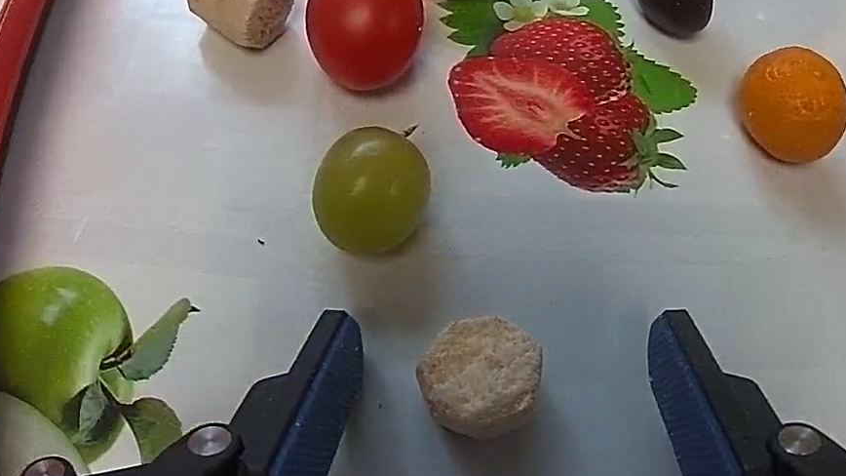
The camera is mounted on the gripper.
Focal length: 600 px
If a loop walks image rows from top to bottom, which of the green grape at 373,176 or the round tan chunk at 481,370 does it hit last? Answer: The round tan chunk.
Zoomed in at the bottom of this image and scrolling up, which of the round tan chunk at 481,370 or the green grape at 373,176 comes into view first? Answer: The round tan chunk.
